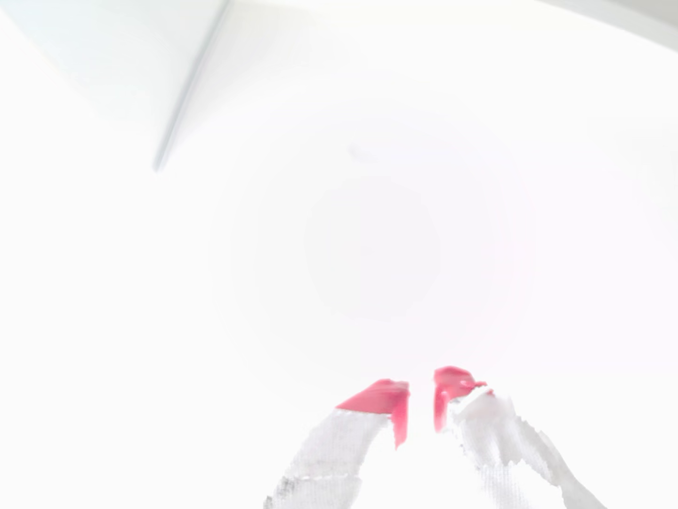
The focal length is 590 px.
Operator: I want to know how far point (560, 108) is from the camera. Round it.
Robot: It's roughly 0.23 m from the lens.
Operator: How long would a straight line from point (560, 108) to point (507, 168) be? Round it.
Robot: Around 0.04 m, point to point.
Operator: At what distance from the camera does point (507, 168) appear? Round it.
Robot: That's 0.23 m.
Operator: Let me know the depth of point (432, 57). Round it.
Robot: It's roughly 0.24 m from the lens.
